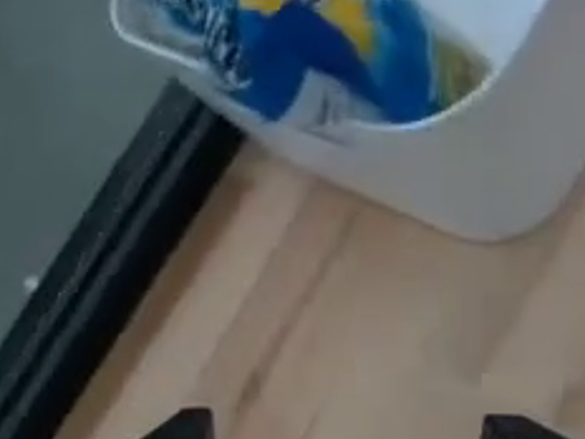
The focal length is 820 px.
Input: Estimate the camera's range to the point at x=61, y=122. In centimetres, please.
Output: 175.1
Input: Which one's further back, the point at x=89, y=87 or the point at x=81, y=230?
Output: point at x=89, y=87
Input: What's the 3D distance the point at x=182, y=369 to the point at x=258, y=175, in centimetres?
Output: 7.8
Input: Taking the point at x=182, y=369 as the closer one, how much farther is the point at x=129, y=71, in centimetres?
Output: 142.2
